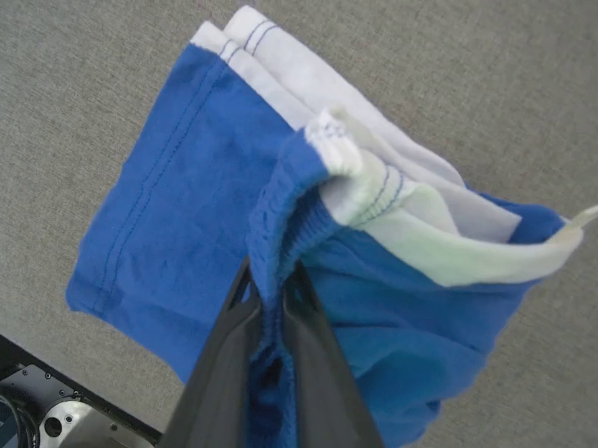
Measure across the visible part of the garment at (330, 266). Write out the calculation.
Real size ~ 18.6 cm
Edges: (127, 159), (490, 351)
Size in pixels = sqrt((490 - 127)**2 + (351 - 159)**2) = 411 px
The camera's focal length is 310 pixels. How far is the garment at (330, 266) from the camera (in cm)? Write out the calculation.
Depth = focal length * real size / size in pixels = 310 * 18.6 / 411 = 14.0 cm
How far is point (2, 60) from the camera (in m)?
0.157
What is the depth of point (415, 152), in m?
0.139
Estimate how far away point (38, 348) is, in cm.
19.0
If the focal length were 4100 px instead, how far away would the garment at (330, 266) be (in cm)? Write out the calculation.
Depth = focal length * real size / size in pixels = 4100 * 18.6 / 411 = 185.5 cm
